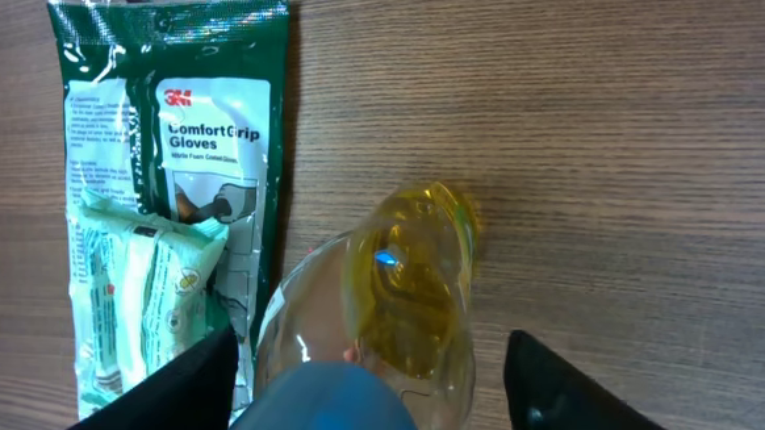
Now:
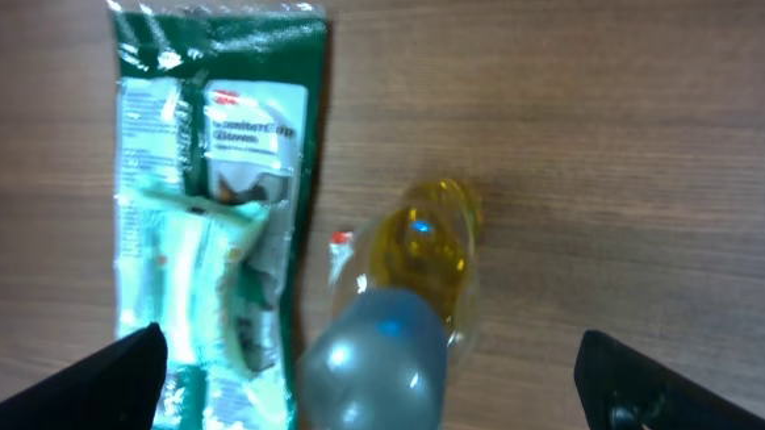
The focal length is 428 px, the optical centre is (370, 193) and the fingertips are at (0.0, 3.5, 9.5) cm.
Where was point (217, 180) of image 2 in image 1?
[176, 194]
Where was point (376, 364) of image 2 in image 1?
out of view
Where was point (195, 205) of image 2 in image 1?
[145, 225]
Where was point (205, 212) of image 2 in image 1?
[156, 232]
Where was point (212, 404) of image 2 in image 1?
out of view
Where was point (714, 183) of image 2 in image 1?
out of view
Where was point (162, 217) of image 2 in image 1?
[109, 240]
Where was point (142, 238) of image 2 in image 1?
[88, 264]
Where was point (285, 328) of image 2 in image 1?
[254, 366]
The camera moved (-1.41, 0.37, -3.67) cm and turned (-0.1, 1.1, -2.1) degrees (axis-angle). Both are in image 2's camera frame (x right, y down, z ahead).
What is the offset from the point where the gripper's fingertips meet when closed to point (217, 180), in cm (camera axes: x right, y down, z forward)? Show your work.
In image 1: (176, 194)
Lens distortion: small
With the camera's turn undone = (176, 194) rotated by (0.1, -1.1, 2.1) degrees = (166, 186)
Disparity in x = 166 - 217 = -51 px
Pixels from centre = 166 - 370 = -204 px
Depth = (focal length * move right - pixels from centre * move ahead) / disparity = (428 * (-1.41) - (-204) * (-3.67)) / (-51) = (-603.48 - 748.68) / (-51) = -1352.16 / (-51) = 26.5 cm
Right of the camera = (x - centre x) * depth / focal length = (217 - 370) * 26.5 / 428 = -9.5 cm
Down from the camera = (y - centre y) * depth / focal length = (180 - 193) * 26.5 / 428 = -0.8 cm
From the fingertips = (right, down, depth) - fingertips = (-9.5, -0.8, 26.5) - (0.0, 3.5, 9.5) = (-9.5, -4.3, 17.0) cm
Is that point where the fingertips would close? no
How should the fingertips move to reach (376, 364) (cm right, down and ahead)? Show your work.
In image 1: out of view, so can't triangulate
Depth by eye: about 8.4 cm
Right of the camera = (x - centre x) * depth / focal length = (376 - 370) * 8.4 / 428 = 0.1 cm
Down from the camera = (y - centre y) * depth / focal length = (364 - 193) * 8.4 / 428 = 3.4 cm
From the fingertips = (right, down, depth) - fingertips = (0.1, 3.4, 8.4) - (0.0, 3.5, 9.5) = (0.1, -0.1, -1.1) cm
Is that point where the fingertips would close? yes
